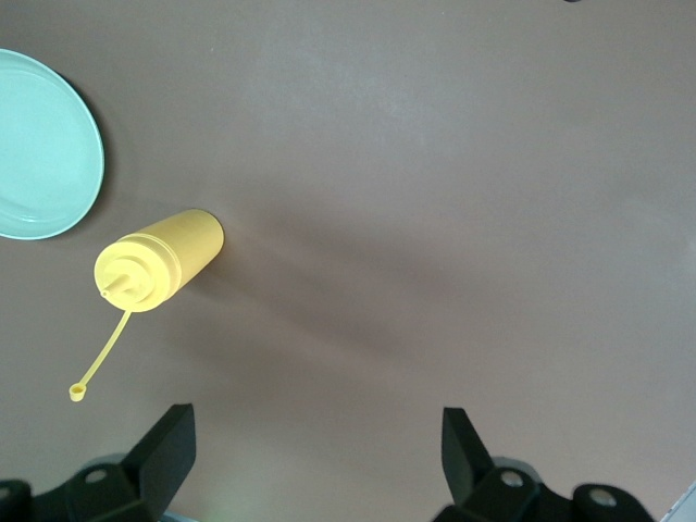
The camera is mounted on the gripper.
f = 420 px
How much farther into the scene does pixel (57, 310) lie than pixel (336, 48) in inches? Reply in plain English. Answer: Pixel (57, 310) is 3 inches farther back.
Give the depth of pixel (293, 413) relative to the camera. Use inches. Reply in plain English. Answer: Somewhere near 22 inches.
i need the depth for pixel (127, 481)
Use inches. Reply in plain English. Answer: About 4 inches.
